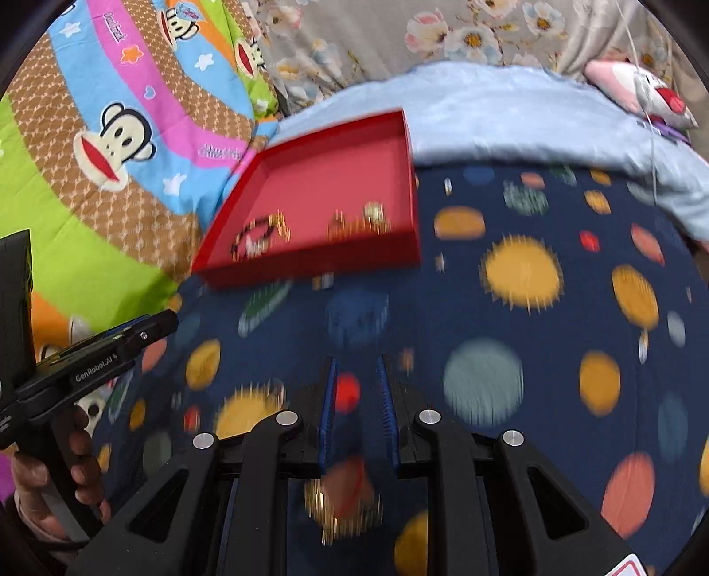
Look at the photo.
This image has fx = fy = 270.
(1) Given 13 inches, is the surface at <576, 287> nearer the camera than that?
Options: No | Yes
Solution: Yes
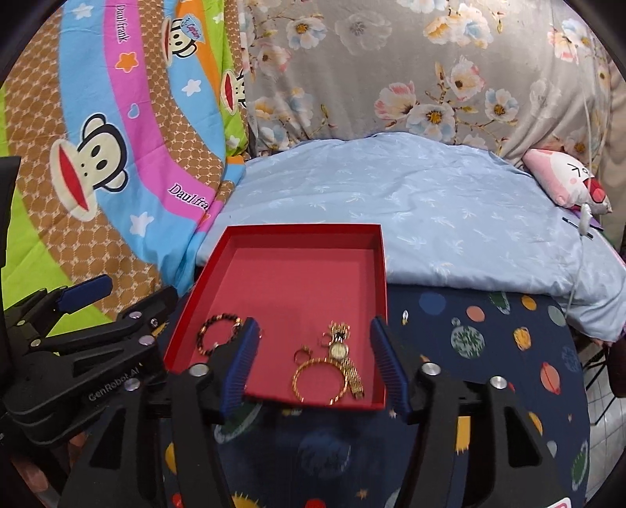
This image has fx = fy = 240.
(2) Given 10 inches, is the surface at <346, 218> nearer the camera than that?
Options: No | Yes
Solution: No
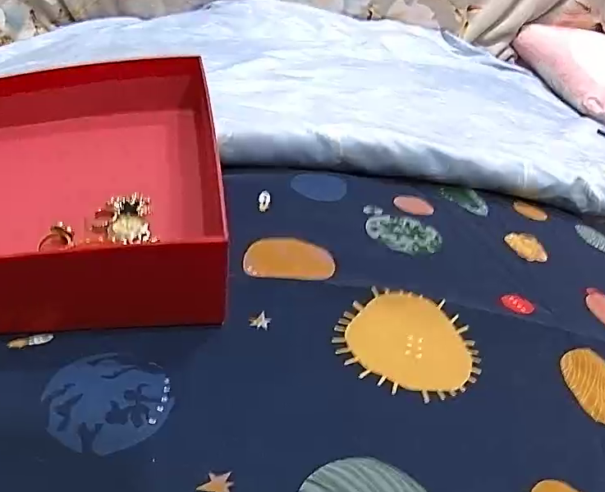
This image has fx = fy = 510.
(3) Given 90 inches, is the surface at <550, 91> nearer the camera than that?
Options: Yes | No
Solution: Yes
